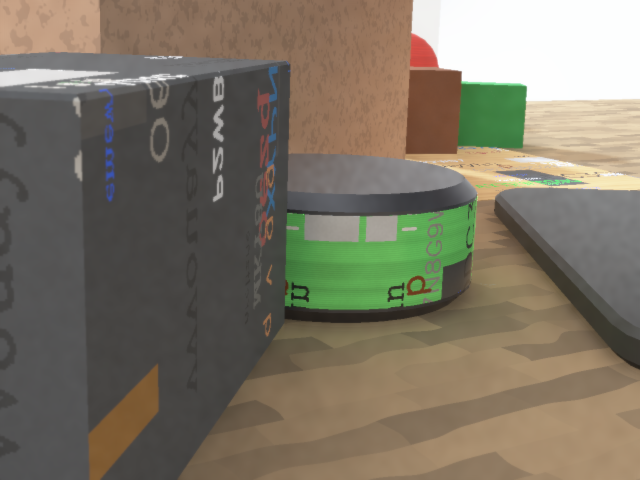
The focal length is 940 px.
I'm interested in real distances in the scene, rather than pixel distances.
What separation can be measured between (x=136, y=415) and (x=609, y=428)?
10.0 centimetres

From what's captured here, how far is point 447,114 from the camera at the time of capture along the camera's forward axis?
58.8 cm

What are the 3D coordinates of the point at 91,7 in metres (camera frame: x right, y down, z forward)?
(-0.063, -0.064, 0.260)

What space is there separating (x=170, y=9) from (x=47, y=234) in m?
0.192

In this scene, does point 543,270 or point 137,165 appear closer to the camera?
point 137,165

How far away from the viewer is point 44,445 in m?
0.123

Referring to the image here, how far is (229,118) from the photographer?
17.9 centimetres

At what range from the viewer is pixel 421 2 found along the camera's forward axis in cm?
544.3

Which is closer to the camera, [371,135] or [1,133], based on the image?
[1,133]

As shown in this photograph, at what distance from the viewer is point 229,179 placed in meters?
0.182

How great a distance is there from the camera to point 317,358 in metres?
0.224

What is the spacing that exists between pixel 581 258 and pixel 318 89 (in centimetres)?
16.5

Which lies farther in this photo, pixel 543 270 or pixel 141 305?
pixel 543 270

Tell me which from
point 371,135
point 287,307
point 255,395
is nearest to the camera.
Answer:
point 255,395

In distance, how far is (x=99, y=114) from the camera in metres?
0.118

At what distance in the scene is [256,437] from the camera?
0.181m

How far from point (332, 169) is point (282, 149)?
56 mm

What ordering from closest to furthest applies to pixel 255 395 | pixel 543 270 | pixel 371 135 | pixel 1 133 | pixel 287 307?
pixel 1 133 → pixel 255 395 → pixel 287 307 → pixel 543 270 → pixel 371 135

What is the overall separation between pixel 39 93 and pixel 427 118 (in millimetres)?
486

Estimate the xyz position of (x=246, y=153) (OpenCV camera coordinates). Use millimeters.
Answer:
(-15, -18, 194)

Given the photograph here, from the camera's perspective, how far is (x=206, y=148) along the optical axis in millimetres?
165

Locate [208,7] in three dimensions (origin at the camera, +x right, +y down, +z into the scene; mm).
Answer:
(-37, -78, 315)
